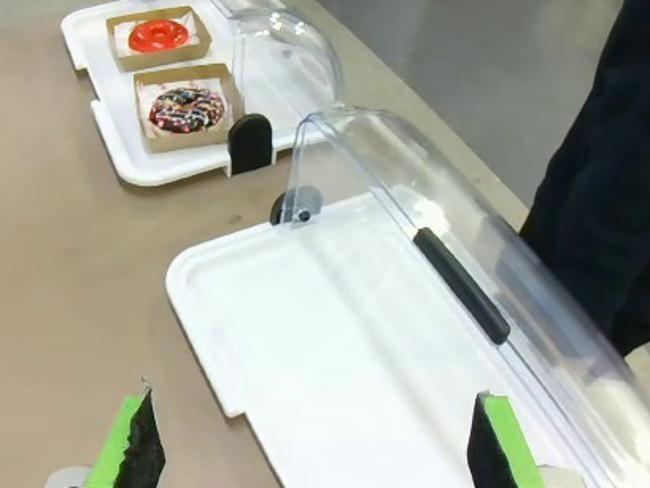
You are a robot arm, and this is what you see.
> the camera and the spot at (264, 422) more than 90 centimeters apart?
no
> Kindly provide the distance between the spot at (490, 48) and the spot at (428, 296). (Unit: cm)
about 254.6 centimeters
> Let me know the depth of the spot at (216, 110). (Unit: cm)
about 68.6 centimeters
> Find the real distance, not the image one, between the spot at (216, 110) and the spot at (43, 379). (Unit: cm)
about 37.8 centimeters
> For this photo, is the spot at (428, 296) or the spot at (110, 24) closer to the camera?
the spot at (428, 296)
> Please identify which of the spot at (490, 48) and the spot at (224, 223) is nearest the camera.
the spot at (224, 223)
> Estimate, in the real 3D scene, the distance from the spot at (264, 422) to the spot at (224, 223). (Unit: cm)
about 24.1 centimeters
> Where along the depth axis is the spot at (43, 379), counting from the camera, in cm?
about 47.7 centimeters
